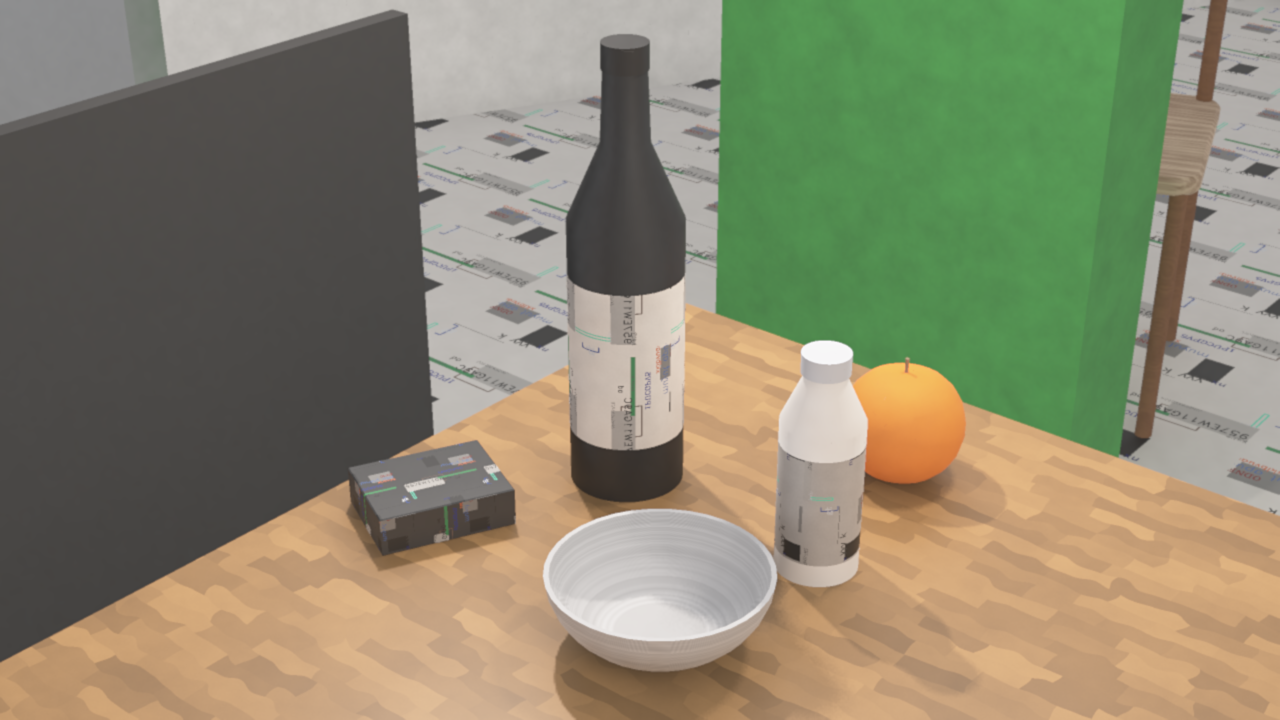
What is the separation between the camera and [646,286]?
1103 millimetres

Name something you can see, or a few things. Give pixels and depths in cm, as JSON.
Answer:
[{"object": "bottle", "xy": [626, 298], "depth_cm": 110.4}, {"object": "bowl", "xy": [660, 587], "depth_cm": 107.4}]

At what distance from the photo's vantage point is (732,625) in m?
0.974

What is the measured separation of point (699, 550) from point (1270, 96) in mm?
3817

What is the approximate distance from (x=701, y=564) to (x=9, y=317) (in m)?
0.594

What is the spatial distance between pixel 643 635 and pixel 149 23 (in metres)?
1.367

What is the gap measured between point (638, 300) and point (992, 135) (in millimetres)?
1251

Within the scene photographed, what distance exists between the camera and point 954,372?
2.421 metres

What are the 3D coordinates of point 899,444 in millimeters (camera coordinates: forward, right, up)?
(1150, 167, -55)

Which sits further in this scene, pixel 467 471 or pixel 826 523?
pixel 467 471

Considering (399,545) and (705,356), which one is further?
(705,356)

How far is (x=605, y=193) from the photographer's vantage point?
1.087 meters

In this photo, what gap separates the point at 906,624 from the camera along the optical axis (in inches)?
41.41

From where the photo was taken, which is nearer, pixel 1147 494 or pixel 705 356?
pixel 1147 494

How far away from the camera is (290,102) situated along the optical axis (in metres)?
1.484

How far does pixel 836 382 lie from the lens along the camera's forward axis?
103.5cm

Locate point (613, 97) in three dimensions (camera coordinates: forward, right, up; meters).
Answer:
(1.070, -0.016, 0.158)

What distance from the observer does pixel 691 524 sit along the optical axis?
1.077 m
